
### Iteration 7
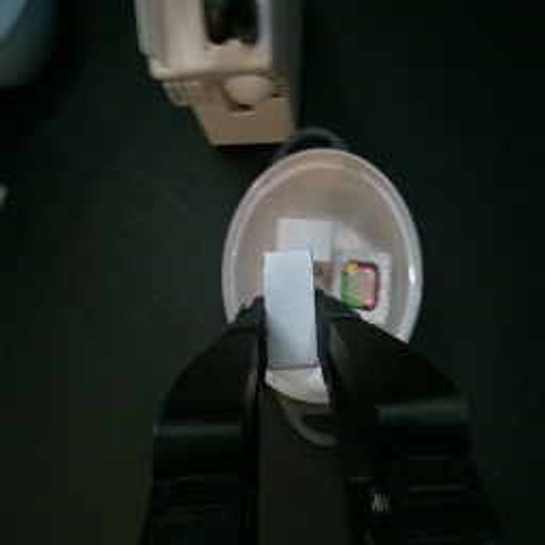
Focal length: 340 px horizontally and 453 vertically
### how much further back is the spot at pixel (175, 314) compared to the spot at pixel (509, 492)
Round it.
around 0.08 m

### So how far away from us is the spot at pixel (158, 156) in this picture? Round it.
around 0.36 m

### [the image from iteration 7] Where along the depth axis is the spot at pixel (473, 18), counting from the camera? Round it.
around 0.33 m


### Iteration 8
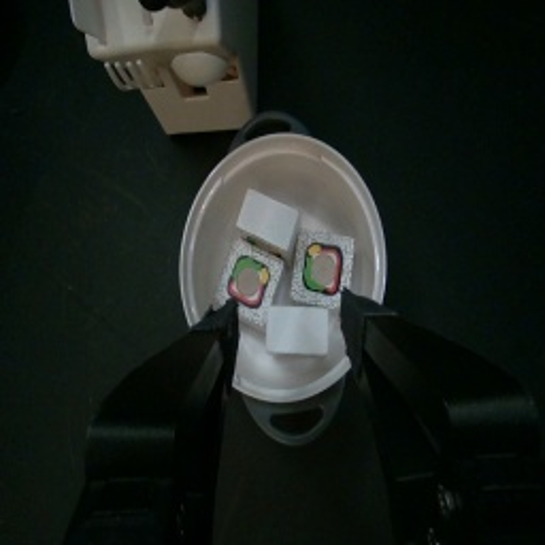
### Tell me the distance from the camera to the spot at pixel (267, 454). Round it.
around 0.28 m

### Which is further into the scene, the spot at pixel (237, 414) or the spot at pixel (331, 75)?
the spot at pixel (331, 75)

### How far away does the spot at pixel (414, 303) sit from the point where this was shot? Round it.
around 0.28 m

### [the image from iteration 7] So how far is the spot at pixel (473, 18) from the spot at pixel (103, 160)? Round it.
around 0.40 m

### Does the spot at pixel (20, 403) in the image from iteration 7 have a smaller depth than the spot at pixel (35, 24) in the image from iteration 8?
yes

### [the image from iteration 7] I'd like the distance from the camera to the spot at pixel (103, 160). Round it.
around 0.38 m

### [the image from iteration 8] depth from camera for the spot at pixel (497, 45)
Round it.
around 0.32 m

